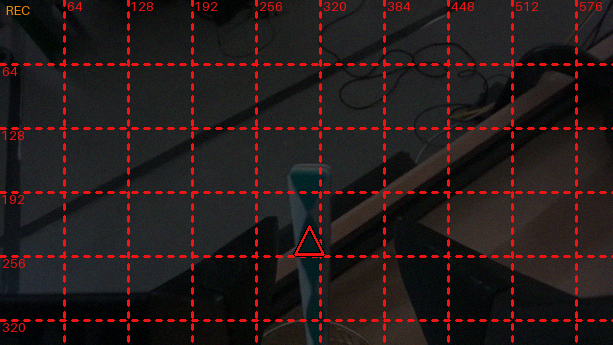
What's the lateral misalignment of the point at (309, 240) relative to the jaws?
Best guess: 10 millimetres to the left.
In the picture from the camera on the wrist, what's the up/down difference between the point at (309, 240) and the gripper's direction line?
Go 6 millimetres down.
